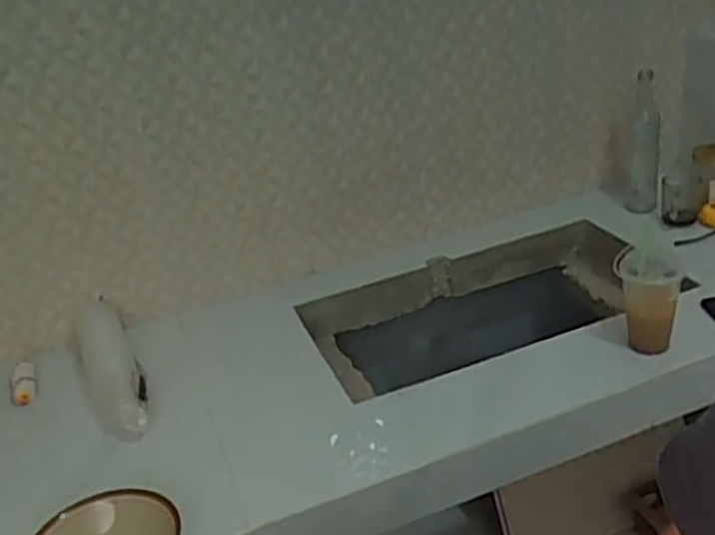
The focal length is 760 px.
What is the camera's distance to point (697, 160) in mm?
1579

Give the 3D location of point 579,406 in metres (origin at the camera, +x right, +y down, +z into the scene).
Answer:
(0.310, 0.194, 1.058)

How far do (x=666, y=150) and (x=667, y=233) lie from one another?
1.201ft

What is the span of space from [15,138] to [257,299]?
0.504m

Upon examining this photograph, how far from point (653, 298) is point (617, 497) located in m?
0.930

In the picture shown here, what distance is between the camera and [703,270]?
4.606 ft

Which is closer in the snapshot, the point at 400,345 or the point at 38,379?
the point at 38,379

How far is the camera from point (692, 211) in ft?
4.974

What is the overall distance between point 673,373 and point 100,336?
97.7cm

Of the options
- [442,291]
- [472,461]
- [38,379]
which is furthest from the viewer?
[442,291]

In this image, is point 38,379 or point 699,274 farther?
point 699,274

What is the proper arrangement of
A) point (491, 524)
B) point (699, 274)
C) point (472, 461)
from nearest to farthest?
point (472, 461) < point (699, 274) < point (491, 524)

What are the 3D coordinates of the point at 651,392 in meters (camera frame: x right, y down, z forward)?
(0.431, 0.184, 1.112)

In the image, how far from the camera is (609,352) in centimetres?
116.5

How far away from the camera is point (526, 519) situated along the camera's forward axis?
1.798m

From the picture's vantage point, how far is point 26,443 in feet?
3.820

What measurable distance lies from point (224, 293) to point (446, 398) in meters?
0.536

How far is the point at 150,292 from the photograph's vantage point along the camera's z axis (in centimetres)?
142.2

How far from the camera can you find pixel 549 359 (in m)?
1.138

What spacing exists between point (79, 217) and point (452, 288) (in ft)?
2.404

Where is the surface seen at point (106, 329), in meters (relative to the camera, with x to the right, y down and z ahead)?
(-0.461, 0.114, 1.391)

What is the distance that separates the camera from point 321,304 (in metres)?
1.411

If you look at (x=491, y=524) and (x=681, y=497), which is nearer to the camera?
(x=681, y=497)
